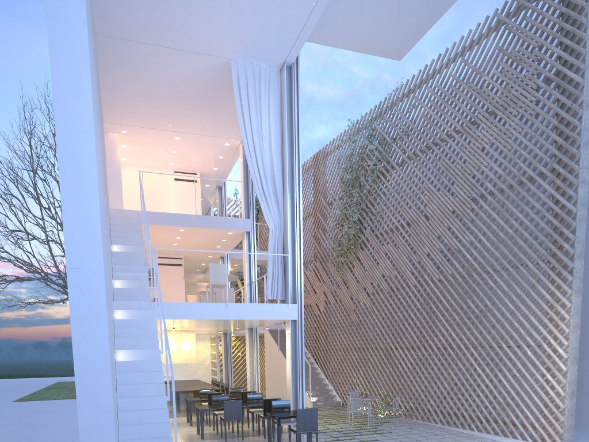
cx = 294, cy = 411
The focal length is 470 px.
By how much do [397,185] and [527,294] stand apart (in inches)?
98.4

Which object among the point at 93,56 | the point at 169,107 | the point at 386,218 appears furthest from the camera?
the point at 386,218

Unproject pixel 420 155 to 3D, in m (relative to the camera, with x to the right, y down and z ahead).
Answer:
(1.49, -3.02, 5.60)

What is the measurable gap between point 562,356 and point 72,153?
411cm

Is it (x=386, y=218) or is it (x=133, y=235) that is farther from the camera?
(x=386, y=218)

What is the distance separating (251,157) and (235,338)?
5.84 metres

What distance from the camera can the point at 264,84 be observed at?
15.6 ft

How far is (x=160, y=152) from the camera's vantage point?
676cm

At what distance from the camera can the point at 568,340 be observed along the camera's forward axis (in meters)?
4.20

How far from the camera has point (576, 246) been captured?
4102 millimetres

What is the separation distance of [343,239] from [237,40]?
316cm

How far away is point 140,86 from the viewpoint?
5.06m

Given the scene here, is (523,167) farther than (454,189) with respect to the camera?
No

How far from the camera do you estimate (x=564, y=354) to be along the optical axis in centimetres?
416

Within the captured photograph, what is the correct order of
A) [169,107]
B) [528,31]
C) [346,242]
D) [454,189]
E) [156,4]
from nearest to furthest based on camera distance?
[156,4] → [528,31] → [454,189] → [169,107] → [346,242]

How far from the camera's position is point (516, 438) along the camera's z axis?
4744 millimetres

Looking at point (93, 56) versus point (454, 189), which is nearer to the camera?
point (93, 56)

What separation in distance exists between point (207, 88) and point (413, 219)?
9.02 ft

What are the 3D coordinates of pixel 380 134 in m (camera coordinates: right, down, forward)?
(1.16, -3.71, 6.36)

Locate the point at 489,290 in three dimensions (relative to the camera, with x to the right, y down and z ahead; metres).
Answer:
(1.99, -1.23, 4.85)

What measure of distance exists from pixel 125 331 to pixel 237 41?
9.42 ft

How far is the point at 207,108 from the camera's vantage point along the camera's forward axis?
18.2 ft

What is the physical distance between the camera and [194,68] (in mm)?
4747
